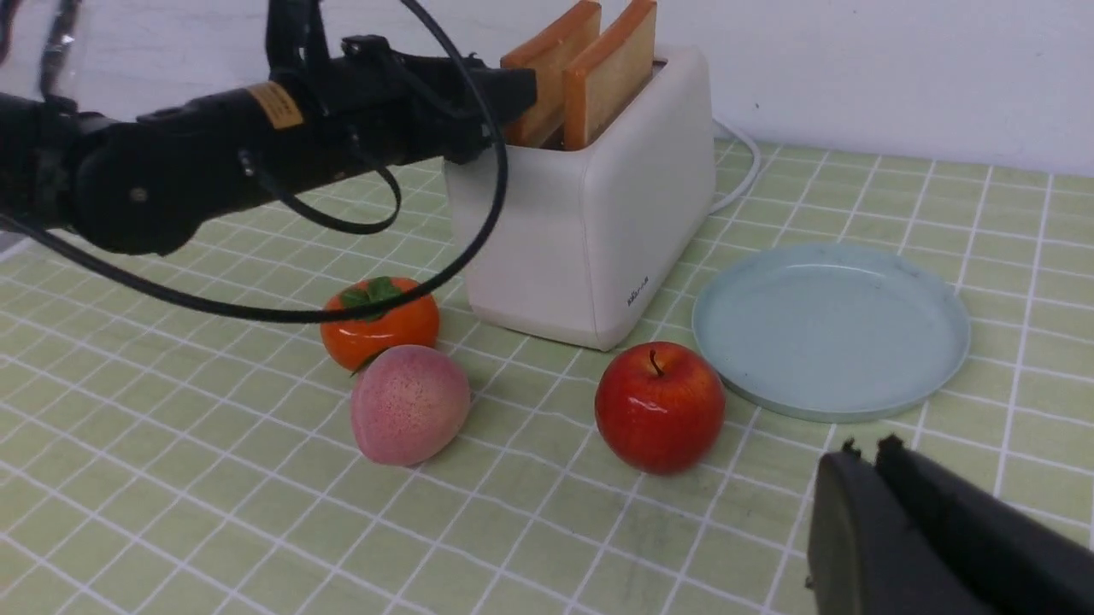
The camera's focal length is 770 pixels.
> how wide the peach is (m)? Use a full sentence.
The width across the peach works out to 0.077 m.
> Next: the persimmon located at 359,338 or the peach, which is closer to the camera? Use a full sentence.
Weighing the persimmon located at 359,338 against the peach for camera distance, the nearer is the peach.
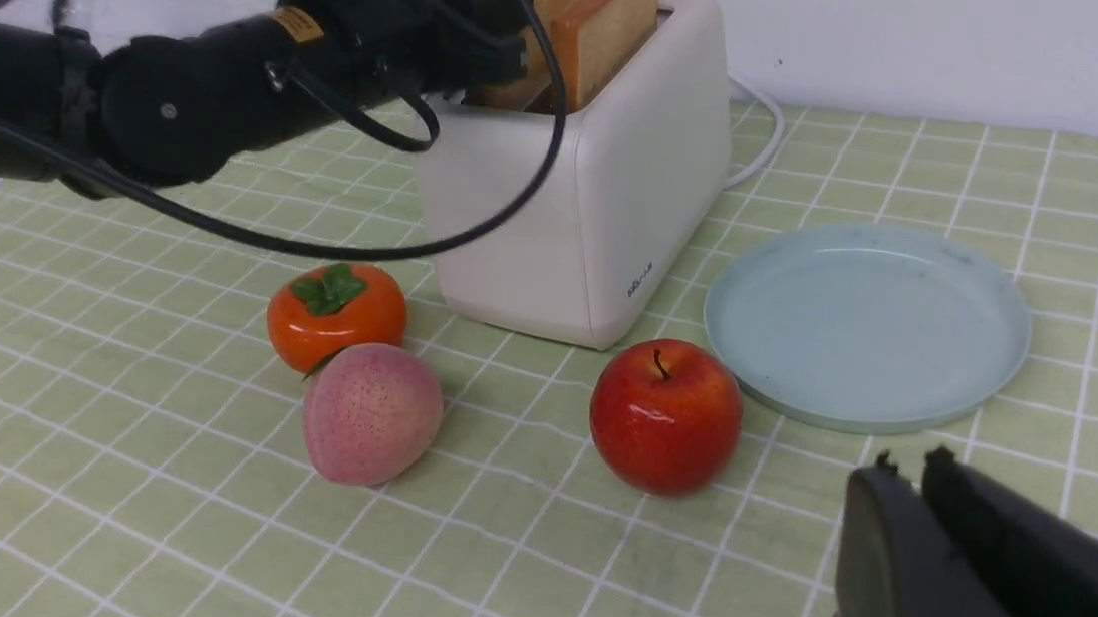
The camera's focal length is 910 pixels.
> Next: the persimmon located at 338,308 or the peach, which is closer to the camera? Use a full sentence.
Weighing the persimmon located at 338,308 against the peach for camera distance, the nearer is the peach.
